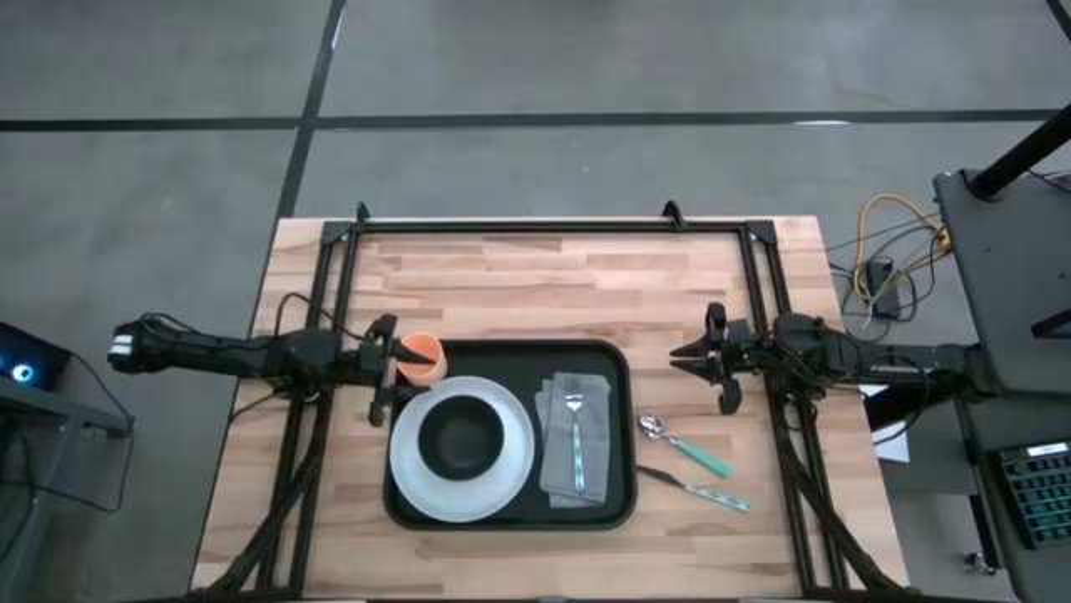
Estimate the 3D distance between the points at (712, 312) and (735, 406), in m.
0.165
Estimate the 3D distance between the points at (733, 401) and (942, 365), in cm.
32.9
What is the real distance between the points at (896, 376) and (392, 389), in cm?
83.6
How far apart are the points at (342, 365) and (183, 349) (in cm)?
24.0
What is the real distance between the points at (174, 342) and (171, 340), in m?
0.006
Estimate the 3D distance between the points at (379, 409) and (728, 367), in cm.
57.2
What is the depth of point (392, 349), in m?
0.917
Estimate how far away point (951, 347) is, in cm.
83.0
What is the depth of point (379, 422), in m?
0.850
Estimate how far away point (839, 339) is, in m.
0.856
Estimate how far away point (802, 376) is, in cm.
90.4
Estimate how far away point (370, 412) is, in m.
0.854
